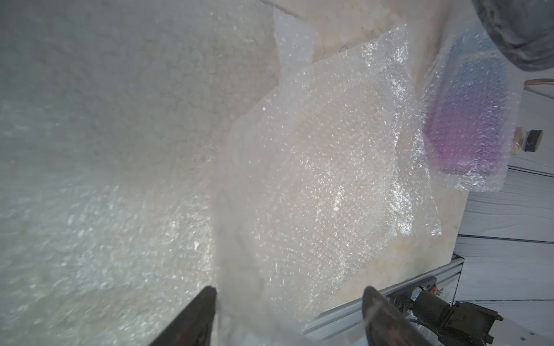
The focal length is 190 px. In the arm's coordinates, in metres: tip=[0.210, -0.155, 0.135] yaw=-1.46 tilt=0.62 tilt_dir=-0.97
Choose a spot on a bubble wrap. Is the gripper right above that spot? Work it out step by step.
Bubble wrap: at (322, 185)
Going straight down, the gripper lands at: (216, 210)
Offset right in the picture ≈ 0.130 m
Offset up in the picture ≈ 0.010 m
Picture right, in the arm's axes = (cos(yaw), sin(yaw)) = (cos(-1.46), sin(-1.46)) = (0.111, -0.994)
Picture up, in the arm's axes = (-sin(yaw), cos(yaw)) = (0.994, 0.111)
Move = offset right × picture right + offset up × picture up = 0.130 × (0.111, -0.994) + 0.010 × (0.994, 0.111) = (0.024, -0.128) m
Goal = tip + move = (0.210, -0.155) + (0.024, -0.128) = (0.234, -0.283) m
Distance to move = √(0.024² + (-0.128)²) = 0.130 m
Lined up (within 0.02 m)? 0.130 ≥ 0.02, so no
